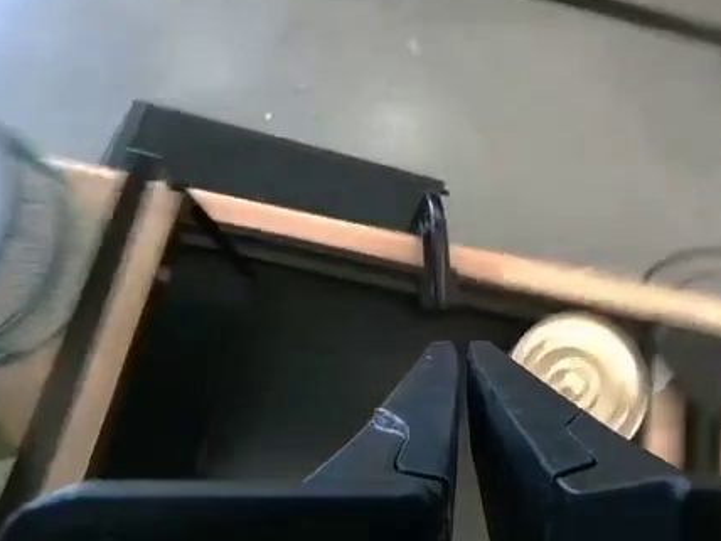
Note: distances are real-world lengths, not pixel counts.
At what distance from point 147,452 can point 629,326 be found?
343mm

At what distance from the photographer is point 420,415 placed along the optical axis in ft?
0.23

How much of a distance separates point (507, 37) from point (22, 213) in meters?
1.54

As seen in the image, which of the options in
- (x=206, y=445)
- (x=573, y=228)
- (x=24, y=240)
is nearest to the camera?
(x=24, y=240)

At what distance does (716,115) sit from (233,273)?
1.59m

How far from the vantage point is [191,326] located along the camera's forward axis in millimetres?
382

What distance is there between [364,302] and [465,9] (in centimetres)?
139.0

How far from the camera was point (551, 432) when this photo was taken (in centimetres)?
6.6

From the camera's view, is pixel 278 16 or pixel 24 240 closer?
pixel 24 240

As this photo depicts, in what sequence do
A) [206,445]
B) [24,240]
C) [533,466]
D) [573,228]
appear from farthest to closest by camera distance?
[573,228] → [206,445] → [24,240] → [533,466]

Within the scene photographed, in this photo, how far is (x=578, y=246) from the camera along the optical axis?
1322 millimetres

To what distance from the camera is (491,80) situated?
1.46 m

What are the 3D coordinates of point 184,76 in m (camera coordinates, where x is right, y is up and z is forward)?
(-0.439, 0.489, 1.440)

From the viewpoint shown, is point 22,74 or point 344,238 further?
point 22,74

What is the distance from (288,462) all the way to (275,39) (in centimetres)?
134.8

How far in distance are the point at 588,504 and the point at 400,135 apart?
140.7 centimetres

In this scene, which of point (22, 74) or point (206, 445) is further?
point (22, 74)

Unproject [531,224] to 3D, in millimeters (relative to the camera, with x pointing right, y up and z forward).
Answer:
(432, 114, 1337)

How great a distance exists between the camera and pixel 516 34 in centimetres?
149.7

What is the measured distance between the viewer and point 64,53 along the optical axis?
1449 millimetres

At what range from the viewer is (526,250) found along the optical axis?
131.9cm

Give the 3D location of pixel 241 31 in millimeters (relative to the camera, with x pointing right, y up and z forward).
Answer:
(-306, 627, 1481)

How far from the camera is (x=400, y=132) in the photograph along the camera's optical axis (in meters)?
1.41
